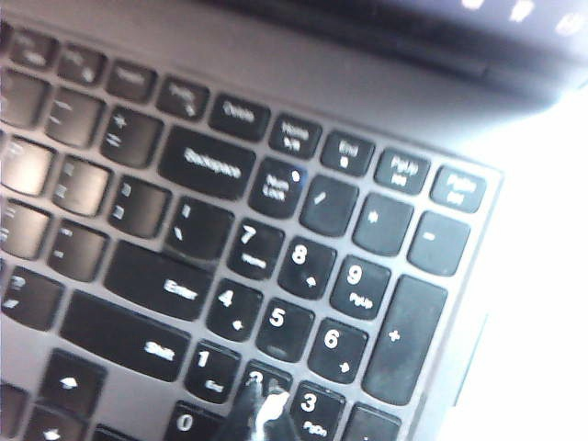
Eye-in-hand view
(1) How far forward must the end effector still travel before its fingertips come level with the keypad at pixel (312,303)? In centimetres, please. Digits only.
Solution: 2.5
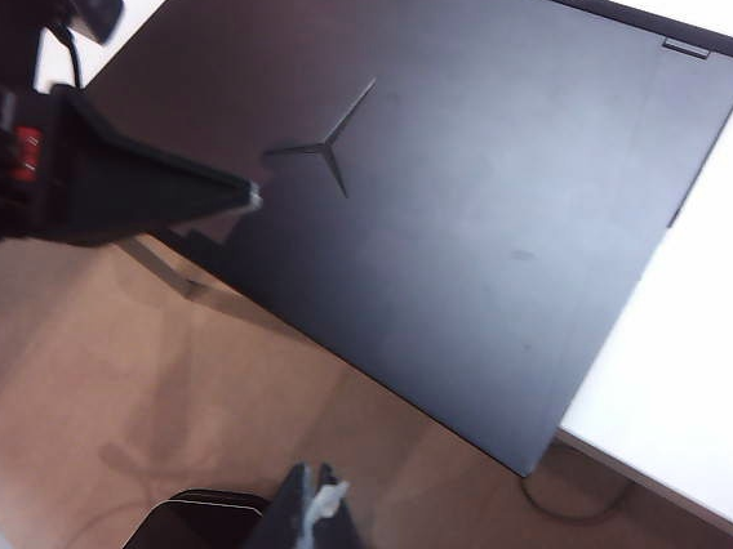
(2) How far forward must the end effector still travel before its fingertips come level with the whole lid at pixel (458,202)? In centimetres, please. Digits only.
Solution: 20.6
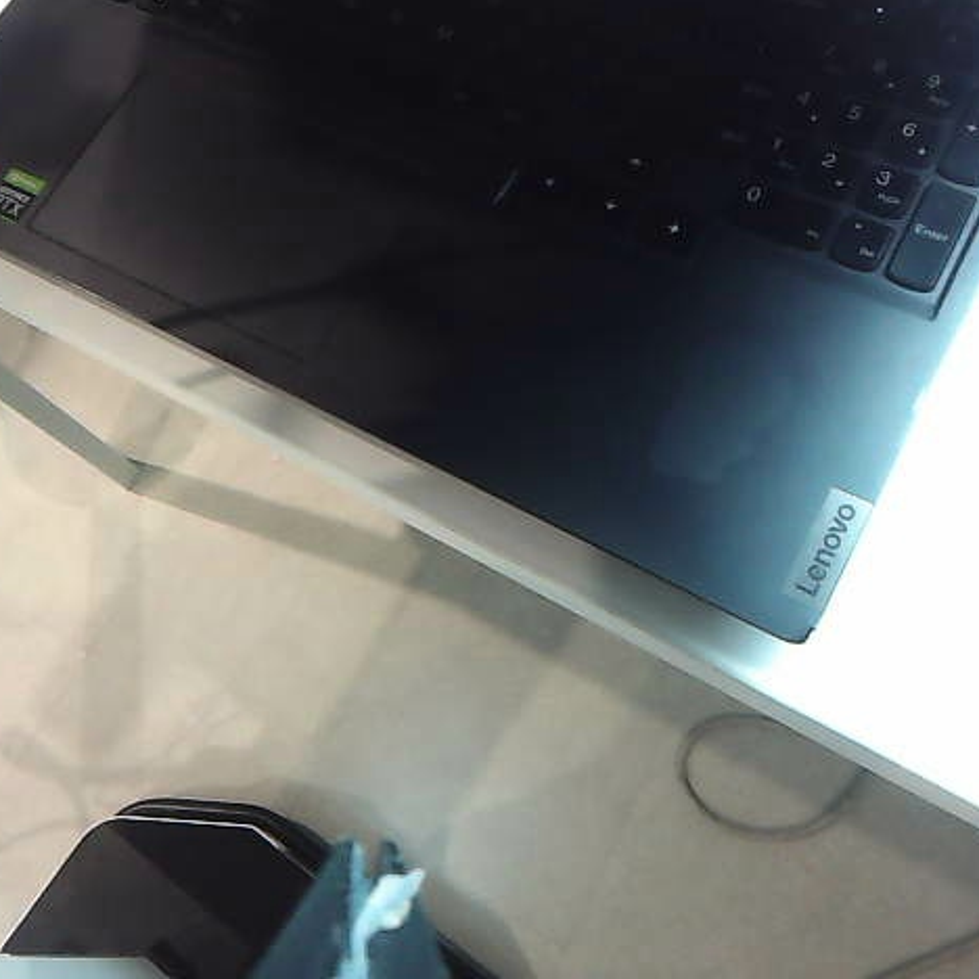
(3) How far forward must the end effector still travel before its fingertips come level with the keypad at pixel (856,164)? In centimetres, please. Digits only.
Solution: 22.6
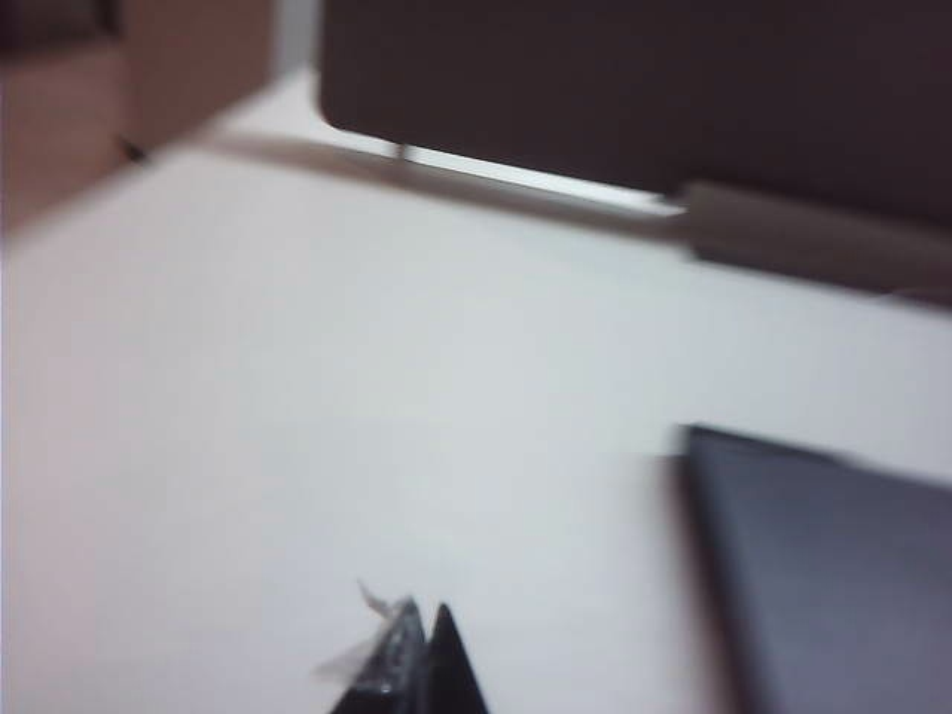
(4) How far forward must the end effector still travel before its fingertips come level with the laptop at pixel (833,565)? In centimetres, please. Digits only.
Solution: 16.4
